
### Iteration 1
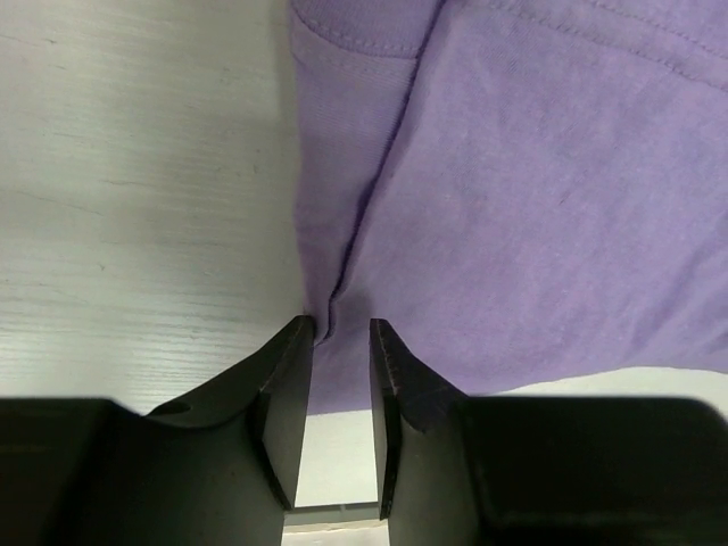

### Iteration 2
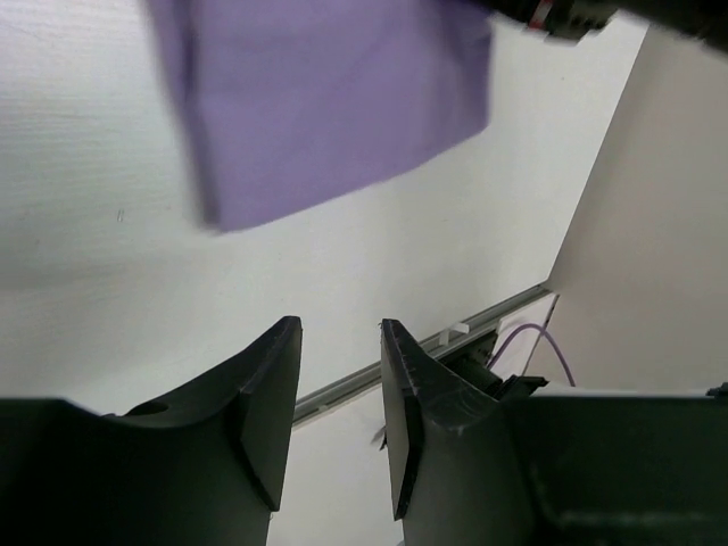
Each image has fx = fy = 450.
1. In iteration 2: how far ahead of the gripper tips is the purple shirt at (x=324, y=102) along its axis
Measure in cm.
18.3 cm
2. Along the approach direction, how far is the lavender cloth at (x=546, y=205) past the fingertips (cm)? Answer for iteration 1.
2.2 cm
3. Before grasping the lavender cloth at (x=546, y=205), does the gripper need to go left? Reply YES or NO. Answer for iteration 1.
NO
